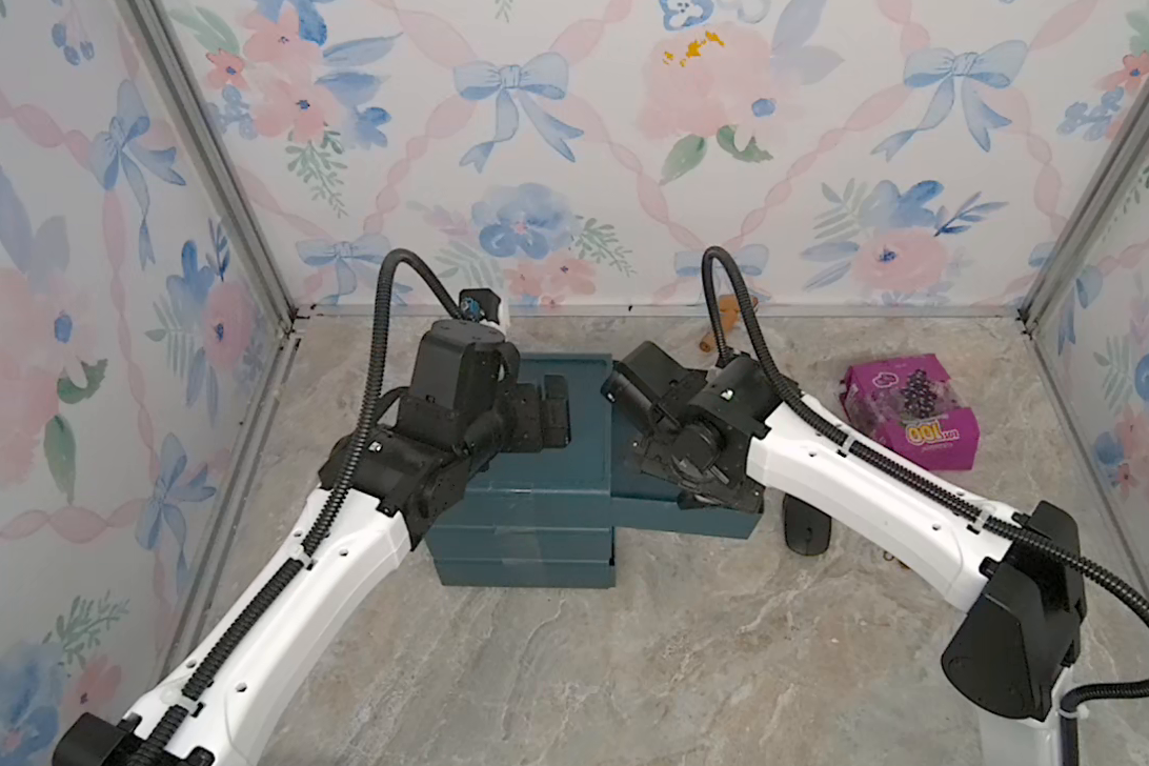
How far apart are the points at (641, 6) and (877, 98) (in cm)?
32.6
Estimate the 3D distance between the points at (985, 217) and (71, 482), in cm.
118.9
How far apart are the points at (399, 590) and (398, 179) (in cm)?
55.5
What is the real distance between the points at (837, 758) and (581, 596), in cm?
32.8
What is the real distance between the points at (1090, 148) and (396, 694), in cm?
111.7
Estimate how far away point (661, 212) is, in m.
1.14
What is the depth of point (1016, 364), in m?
1.18
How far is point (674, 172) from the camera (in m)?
1.09
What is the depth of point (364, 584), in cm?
50.5
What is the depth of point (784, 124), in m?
1.03
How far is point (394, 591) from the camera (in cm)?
94.6
